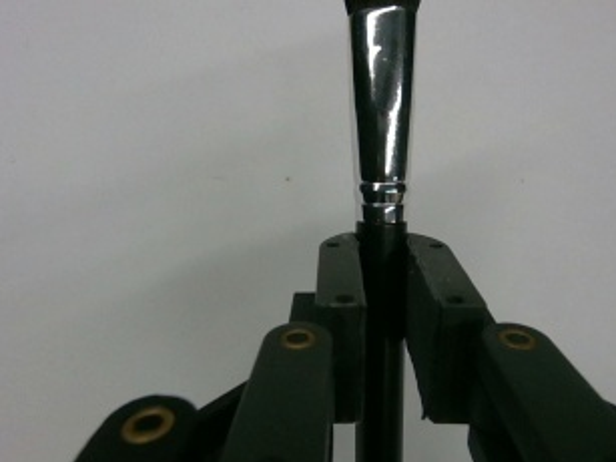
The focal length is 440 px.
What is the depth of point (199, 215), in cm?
17.2
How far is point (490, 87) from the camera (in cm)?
21.2
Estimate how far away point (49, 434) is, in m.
0.136
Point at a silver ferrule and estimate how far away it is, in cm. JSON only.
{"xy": [382, 25], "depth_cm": 8.0}
